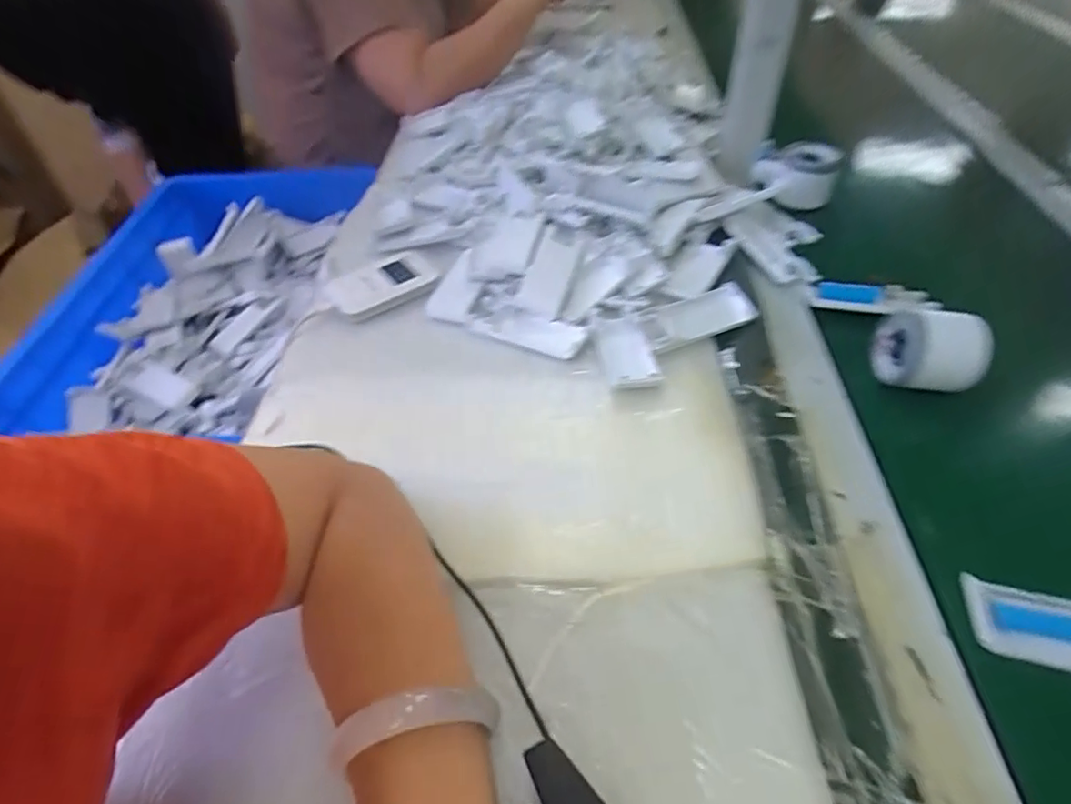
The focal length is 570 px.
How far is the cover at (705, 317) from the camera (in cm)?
48.1
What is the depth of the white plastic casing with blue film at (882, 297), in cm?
50.9
